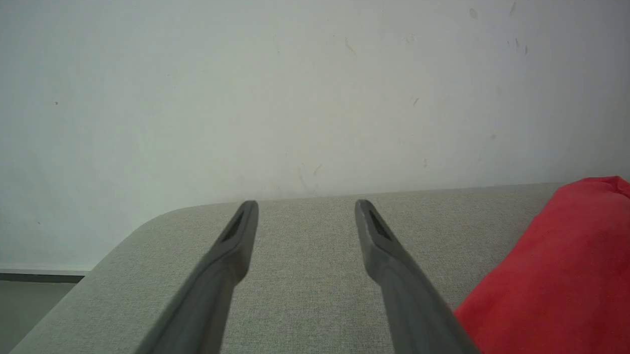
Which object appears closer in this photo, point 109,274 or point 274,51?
point 109,274

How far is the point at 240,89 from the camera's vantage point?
1.507 feet

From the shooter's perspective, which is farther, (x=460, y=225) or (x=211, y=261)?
(x=460, y=225)

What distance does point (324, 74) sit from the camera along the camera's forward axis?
1.426ft

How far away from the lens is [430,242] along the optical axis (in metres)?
0.277

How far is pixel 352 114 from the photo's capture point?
468 millimetres

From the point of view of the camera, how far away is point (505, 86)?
42.0 cm

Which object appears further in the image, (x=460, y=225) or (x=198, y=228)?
(x=198, y=228)

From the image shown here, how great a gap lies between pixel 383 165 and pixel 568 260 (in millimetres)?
356

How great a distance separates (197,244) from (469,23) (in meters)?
0.536

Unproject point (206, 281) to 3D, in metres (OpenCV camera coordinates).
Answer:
(-0.029, 0.028, 0.067)

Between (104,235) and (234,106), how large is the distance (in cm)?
58.0

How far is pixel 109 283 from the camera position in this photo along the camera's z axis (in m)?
0.303

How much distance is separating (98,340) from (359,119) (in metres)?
0.472

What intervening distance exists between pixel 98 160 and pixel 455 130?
786mm

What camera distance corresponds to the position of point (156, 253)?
34.5cm

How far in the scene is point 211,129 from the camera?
506mm

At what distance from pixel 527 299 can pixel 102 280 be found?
452 mm

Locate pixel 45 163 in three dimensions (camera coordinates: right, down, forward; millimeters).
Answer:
(-663, -32, 575)

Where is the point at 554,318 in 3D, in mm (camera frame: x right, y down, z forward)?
(161, 96, 157)

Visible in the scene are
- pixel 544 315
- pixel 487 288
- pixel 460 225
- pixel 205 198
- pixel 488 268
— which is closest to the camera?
pixel 544 315

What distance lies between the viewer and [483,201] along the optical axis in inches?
13.01

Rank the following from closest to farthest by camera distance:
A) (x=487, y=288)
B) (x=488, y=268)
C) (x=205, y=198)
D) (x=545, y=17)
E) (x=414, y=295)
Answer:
(x=414, y=295) → (x=487, y=288) → (x=488, y=268) → (x=545, y=17) → (x=205, y=198)
